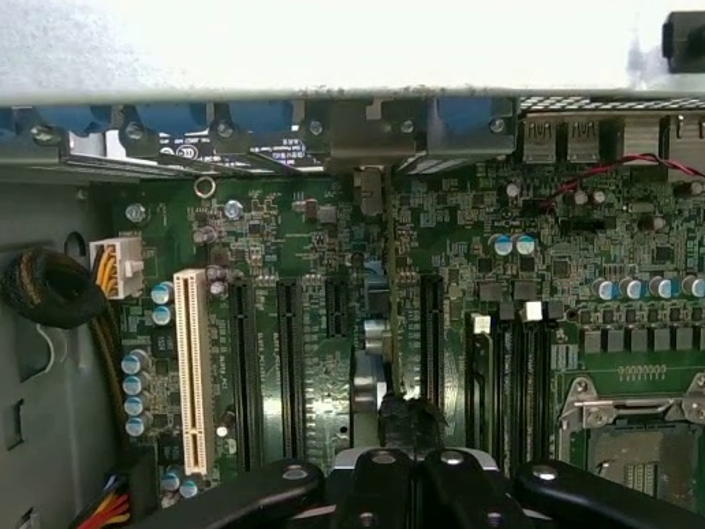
Input: What's the range from the camera to point 599,69? A rough figure will do. Tell me briefly.
Output: About 0.08 metres.
Input: Need depth of point 66,178 from the camera. A rough figure will do. Tell me briefly.
Output: It's about 0.18 metres away.
Input: Compare the depth of point 552,380 and point 446,166; which is closer to the camera? Tell me briefly.
Output: The nearer one is point 446,166.
Input: Estimate depth: point 295,383. A rough figure will do. Tell me briefly.
Output: It's about 0.24 metres away.
Input: Find the distance between point 454,105 and the camera. A rough figure will do. Tell me briefly.
Output: 0.11 metres, roughly.
Input: Estimate, in the real 3D scene, the distance from point 599,69 to point 558,261. A rough figure will do. Tell me briefly.
Output: My estimate is 0.16 metres.
